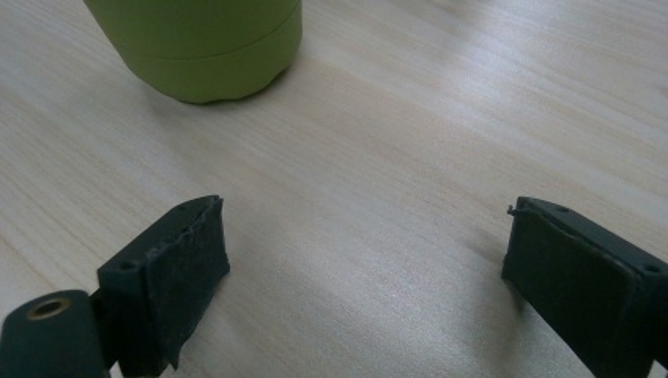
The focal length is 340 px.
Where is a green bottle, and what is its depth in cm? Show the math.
Location: (207, 49)
Edge pixels: (118, 51), (295, 51)
Apparent size = 295 − 118 = 177 px
Actual size ≈ 5.9 cm
Distance from the camera = focal length × actual size ÷ apparent size = 340 × 5.9 ÷ 177 = 11.3 cm
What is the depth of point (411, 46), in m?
0.148
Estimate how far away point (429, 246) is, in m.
0.107
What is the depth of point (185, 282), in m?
0.069
